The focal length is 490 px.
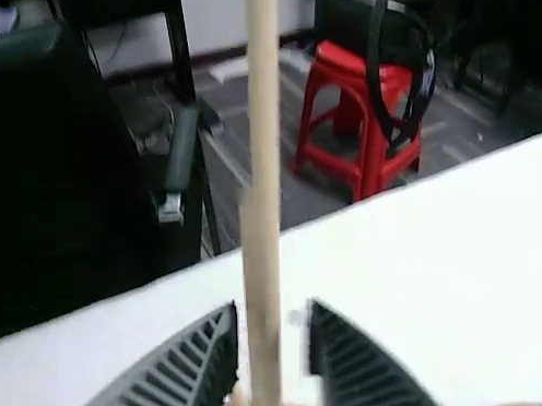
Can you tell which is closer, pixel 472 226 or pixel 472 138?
pixel 472 226

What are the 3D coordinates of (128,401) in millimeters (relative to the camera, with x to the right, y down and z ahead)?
(-27, 37, 91)

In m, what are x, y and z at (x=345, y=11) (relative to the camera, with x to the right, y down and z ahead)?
(0.186, -0.476, 1.253)

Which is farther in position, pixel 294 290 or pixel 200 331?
pixel 294 290

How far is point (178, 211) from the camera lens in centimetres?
64.8

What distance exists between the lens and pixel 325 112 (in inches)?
62.09

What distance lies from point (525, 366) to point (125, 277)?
496mm

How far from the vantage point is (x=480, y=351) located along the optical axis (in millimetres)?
358

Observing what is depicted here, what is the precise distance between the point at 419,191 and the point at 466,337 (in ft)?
0.524

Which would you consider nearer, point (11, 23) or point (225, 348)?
point (225, 348)

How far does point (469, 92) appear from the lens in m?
1.858

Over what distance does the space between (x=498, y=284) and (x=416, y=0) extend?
192.7 cm

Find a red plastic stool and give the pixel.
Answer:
(358, 114)

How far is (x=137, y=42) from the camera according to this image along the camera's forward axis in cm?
175.0

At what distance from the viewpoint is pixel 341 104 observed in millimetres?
1511

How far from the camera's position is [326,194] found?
1.435m

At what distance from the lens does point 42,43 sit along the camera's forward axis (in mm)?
368

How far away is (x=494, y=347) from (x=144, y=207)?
1.309ft
